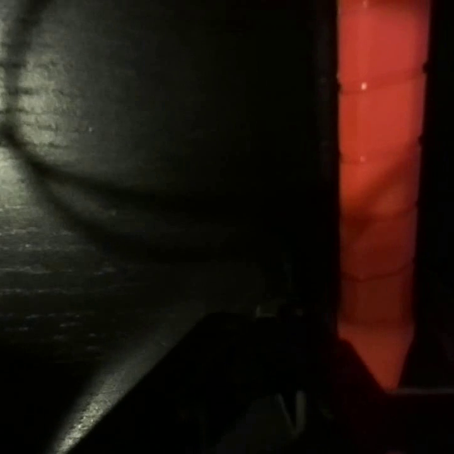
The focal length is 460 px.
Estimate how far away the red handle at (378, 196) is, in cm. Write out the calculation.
True size ≈ 2.4 cm
Opposite edges: (339, 196), (417, 196)
Apparent size = 417 - 339 = 78 px
Distance from the camera = focal length × true size / apparent size = 460 × 2.4 / 78 = 14.2 cm
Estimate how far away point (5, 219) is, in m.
0.150
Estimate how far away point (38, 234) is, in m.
0.153
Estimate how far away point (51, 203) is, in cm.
14.9
